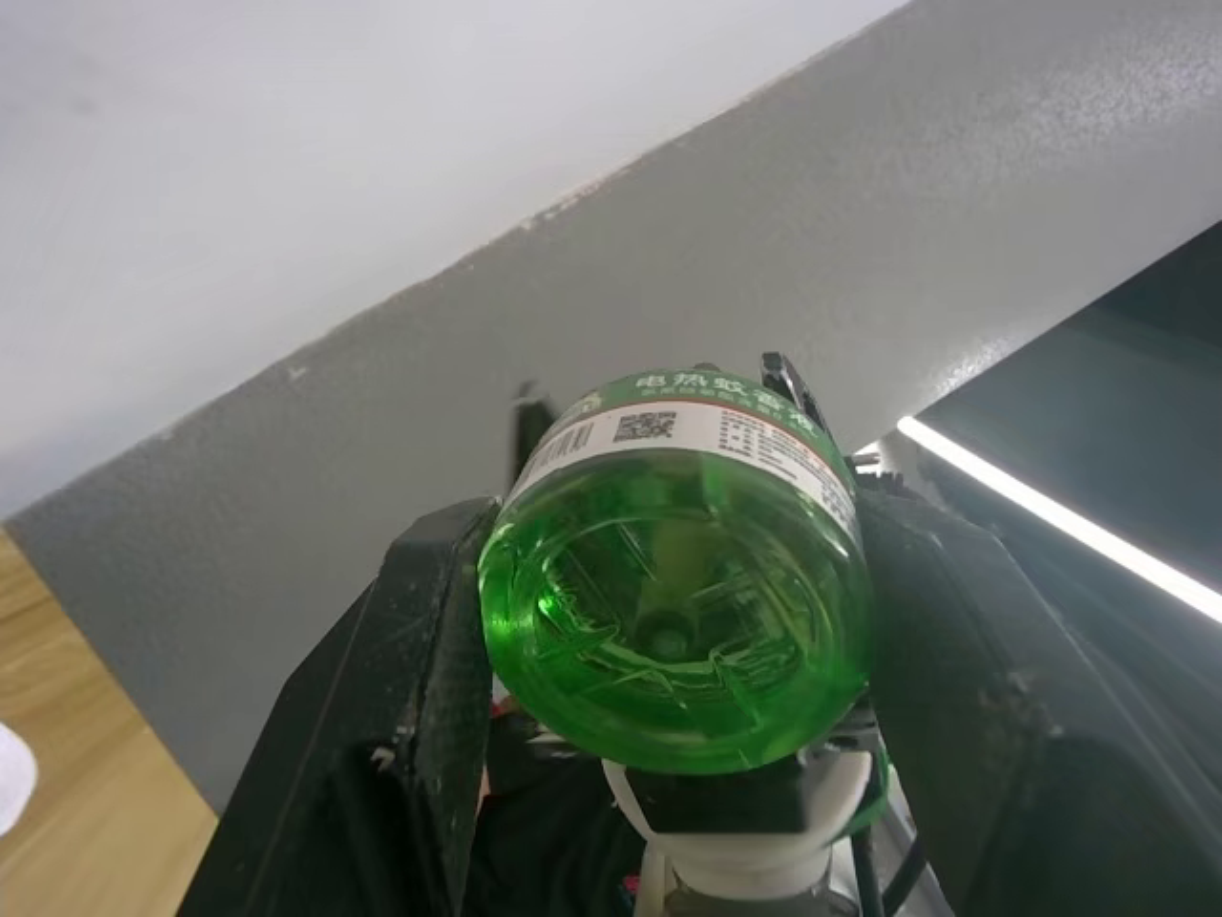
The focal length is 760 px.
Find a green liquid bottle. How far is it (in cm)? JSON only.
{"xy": [676, 583], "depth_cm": 8.2}
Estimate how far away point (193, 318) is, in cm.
43.1
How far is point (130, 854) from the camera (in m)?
0.410
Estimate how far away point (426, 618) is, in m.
0.069
